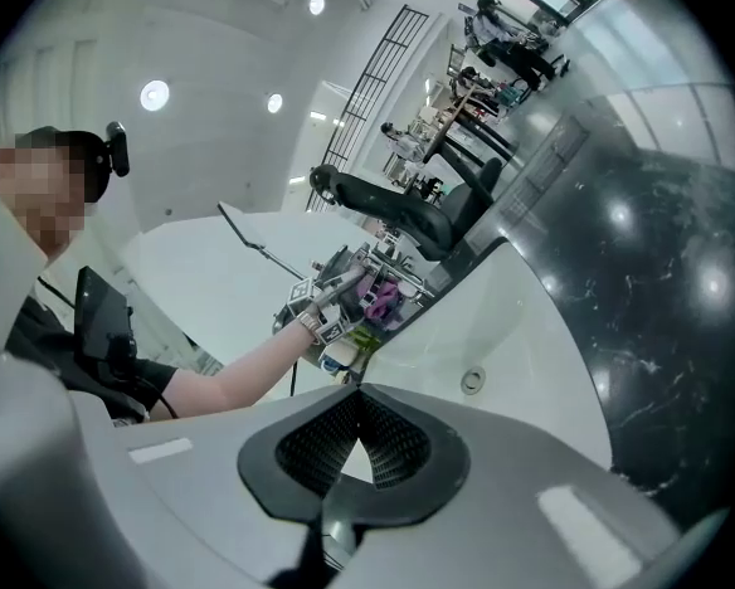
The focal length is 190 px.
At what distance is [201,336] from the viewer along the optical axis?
3.120ft

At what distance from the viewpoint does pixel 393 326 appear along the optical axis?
49.8cm

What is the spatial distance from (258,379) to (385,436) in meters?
0.37

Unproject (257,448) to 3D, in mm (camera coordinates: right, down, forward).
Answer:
(-33, 47, 43)

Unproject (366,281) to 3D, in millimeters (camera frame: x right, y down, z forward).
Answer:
(-1, -29, 422)

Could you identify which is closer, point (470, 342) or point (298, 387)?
point (470, 342)

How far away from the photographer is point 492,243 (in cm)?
26.8

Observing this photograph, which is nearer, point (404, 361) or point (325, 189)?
point (404, 361)

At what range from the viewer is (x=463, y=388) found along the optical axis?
0.35 meters

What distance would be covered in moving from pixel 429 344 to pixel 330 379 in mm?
858

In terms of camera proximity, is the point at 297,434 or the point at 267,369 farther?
the point at 267,369

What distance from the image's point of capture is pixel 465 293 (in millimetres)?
329

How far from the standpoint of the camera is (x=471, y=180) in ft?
2.26

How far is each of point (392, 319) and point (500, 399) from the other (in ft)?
0.99

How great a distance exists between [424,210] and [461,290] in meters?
0.58

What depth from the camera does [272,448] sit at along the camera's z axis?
0.04 m

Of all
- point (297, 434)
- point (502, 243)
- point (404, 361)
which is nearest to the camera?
point (297, 434)

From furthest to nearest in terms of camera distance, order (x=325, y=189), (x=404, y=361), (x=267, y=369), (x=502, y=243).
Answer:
(x=325, y=189), (x=404, y=361), (x=267, y=369), (x=502, y=243)

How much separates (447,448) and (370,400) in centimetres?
4.7

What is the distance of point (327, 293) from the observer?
413mm

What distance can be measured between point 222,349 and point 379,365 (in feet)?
3.44

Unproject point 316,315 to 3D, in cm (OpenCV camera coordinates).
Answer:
(-10.7, 4.4, 39.2)

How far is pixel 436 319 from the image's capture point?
15.09 inches
